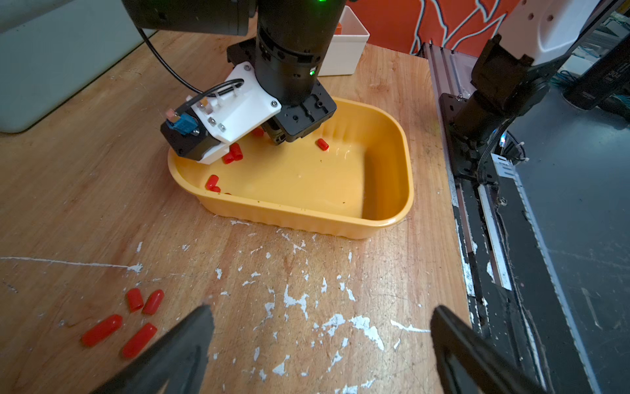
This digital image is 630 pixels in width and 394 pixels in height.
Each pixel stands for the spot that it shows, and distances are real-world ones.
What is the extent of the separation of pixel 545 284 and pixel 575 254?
0.081 m

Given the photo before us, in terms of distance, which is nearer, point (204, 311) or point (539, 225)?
point (204, 311)

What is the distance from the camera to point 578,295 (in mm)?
268

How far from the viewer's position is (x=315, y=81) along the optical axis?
0.681 feet

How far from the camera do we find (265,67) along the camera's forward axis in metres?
0.183

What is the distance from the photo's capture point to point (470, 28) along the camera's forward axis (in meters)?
0.547

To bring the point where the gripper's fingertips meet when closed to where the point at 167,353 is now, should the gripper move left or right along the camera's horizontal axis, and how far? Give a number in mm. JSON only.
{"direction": "left", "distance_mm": 49}

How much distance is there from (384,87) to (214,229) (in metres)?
0.392

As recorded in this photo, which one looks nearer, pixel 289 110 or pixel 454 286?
pixel 289 110

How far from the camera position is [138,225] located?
23.1 cm

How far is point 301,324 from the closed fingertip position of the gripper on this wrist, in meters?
0.133

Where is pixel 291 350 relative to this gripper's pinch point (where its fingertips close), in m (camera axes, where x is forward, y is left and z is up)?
(0.102, 0.024, -0.083)

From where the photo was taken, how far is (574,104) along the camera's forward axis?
0.514 meters

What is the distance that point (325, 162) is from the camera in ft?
1.030

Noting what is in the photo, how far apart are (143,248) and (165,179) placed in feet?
0.259

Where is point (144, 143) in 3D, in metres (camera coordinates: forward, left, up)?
(0.285, 0.224, 0.057)

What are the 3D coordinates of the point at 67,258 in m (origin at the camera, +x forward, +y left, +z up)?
(0.207, 0.235, -0.060)

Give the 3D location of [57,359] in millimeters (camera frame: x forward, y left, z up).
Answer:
(171, 202, -122)

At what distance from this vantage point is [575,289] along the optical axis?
271mm

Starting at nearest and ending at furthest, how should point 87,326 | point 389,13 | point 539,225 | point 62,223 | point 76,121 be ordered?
point 87,326 → point 62,223 → point 76,121 → point 539,225 → point 389,13

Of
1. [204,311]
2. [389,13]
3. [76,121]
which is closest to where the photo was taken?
[204,311]

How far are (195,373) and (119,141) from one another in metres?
0.309

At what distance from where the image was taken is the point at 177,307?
0.657 ft

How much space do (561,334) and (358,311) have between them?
23.1cm

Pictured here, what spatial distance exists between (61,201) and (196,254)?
0.154 m

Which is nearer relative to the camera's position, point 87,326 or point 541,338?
point 87,326

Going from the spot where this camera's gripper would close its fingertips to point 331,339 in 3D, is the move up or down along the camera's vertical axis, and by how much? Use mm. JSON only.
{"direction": "down", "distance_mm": 80}
